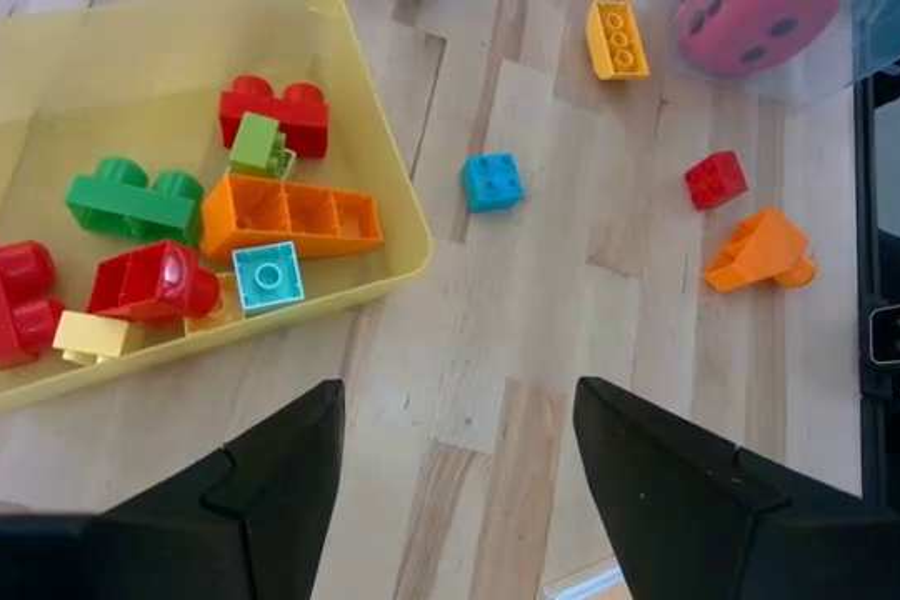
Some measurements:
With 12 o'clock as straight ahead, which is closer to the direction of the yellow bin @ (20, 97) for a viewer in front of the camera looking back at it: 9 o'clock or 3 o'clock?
3 o'clock
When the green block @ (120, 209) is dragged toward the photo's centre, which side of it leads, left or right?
right
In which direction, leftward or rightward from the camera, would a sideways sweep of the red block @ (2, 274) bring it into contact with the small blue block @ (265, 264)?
rightward
